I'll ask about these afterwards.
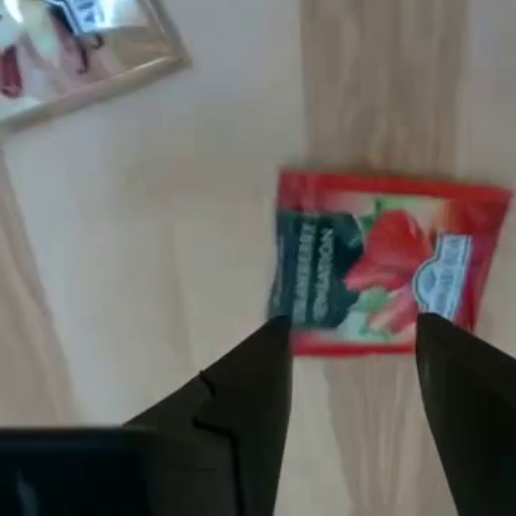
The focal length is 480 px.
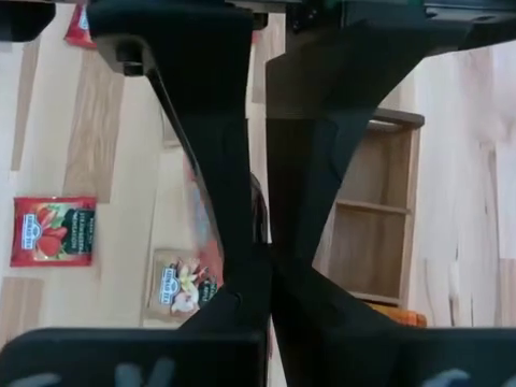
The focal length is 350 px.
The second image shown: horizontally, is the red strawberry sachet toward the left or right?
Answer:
left
